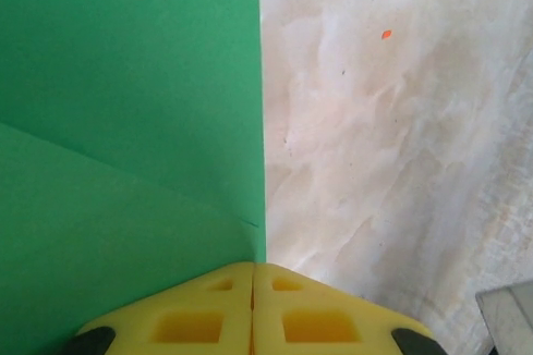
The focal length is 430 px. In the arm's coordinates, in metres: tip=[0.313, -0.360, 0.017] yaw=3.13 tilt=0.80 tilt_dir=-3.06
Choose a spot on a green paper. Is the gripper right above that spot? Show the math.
Green paper: at (72, 58)
Where the gripper would land: (246, 278)
Gap right in the image ~ -0.030 m
Gap up in the image ~ 0.055 m
Image right, in the arm's axes = (cos(yaw), sin(yaw)) = (cos(3.13), sin(3.13)) = (-1.000, 0.012)
Image up, in the arm's axes = (-sin(yaw), cos(yaw)) = (-0.012, -1.000)
Move = gap right * image right + gap up * image up = -0.030 * (-1.000, 0.012) + 0.055 * (-0.012, -1.000) = (0.029, -0.055) m
New position = tip + move = (0.313, -0.360) + (0.029, -0.055) = (0.342, -0.415) m
Length of the move = sqrt(0.029**2 + (-0.055)**2) = 0.062 m
Lined up (within 0.02 m)? 0.062 >= 0.02, so no
